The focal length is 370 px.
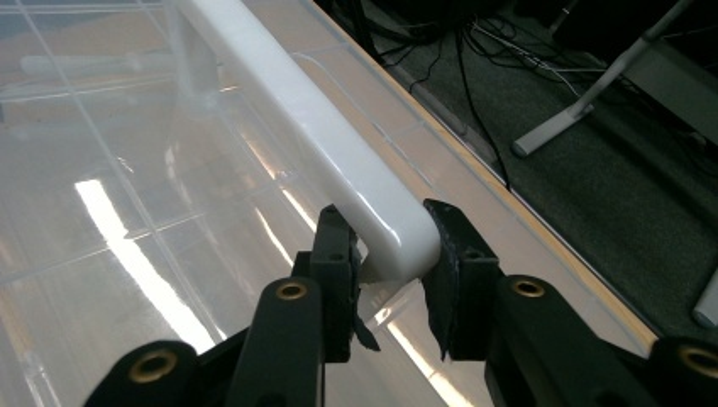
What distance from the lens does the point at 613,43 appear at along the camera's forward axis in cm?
160.8

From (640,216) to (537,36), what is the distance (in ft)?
3.130

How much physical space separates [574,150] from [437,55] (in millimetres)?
666

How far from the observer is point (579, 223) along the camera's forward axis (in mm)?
1261

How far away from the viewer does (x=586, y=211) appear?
1294 millimetres

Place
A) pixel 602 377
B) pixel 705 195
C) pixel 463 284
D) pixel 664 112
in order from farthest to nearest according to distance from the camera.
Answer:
1. pixel 664 112
2. pixel 705 195
3. pixel 463 284
4. pixel 602 377

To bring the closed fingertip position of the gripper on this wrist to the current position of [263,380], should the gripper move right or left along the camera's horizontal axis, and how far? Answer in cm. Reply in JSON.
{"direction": "left", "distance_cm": 2.2}

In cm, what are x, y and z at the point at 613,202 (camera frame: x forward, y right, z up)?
(133.5, 93.3, 0.3)

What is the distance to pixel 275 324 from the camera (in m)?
0.061

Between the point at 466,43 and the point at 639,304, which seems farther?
the point at 466,43

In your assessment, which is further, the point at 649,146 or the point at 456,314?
the point at 649,146

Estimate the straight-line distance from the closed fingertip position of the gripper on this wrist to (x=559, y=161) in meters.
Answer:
1.485

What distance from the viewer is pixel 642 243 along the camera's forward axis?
126.8cm

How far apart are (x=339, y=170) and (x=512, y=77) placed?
1.697m

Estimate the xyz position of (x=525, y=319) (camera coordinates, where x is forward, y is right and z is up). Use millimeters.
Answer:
(63, 29, -20)

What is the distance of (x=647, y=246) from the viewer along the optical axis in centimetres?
126.7

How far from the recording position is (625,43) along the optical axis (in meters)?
1.574

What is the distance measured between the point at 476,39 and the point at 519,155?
628 millimetres

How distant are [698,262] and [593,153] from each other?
0.504m

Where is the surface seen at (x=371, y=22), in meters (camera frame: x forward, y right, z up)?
(1.529, 0.056, 0.752)

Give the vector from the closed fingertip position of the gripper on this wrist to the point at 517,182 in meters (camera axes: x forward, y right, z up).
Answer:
(1.182, 0.552, 0.081)

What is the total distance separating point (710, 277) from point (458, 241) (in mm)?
1676

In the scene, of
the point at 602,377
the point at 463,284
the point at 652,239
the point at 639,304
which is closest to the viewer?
the point at 602,377

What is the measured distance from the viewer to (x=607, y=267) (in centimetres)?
119.6

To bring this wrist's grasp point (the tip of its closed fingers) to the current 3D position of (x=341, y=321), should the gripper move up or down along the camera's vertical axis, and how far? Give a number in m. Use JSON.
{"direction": "down", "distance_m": 0.018}

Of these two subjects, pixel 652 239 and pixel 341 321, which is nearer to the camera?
pixel 341 321

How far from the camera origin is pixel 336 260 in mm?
79
